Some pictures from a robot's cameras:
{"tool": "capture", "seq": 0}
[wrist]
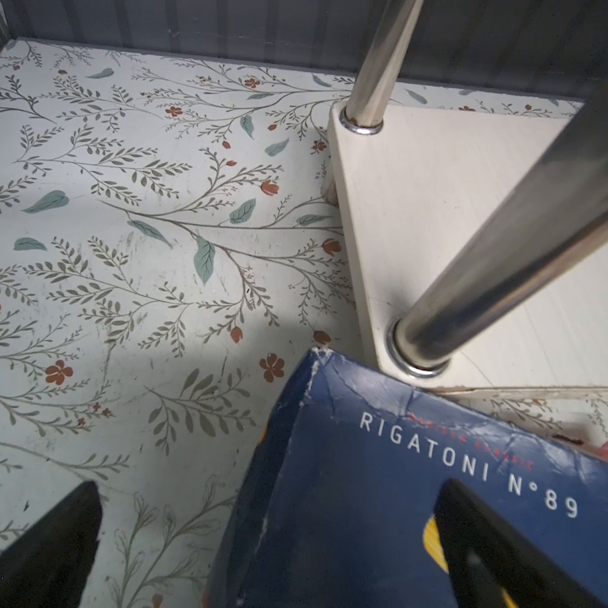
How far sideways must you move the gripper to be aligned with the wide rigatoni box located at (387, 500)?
5 centimeters right

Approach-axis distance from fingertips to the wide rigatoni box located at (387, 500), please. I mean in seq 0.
about 2 centimeters

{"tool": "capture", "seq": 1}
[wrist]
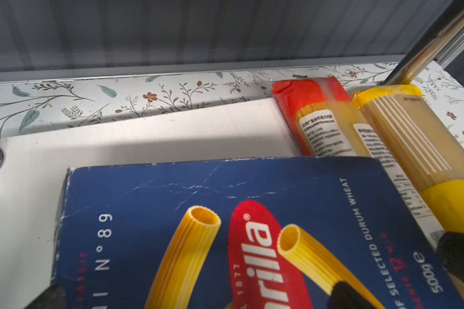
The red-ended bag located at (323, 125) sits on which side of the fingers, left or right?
right

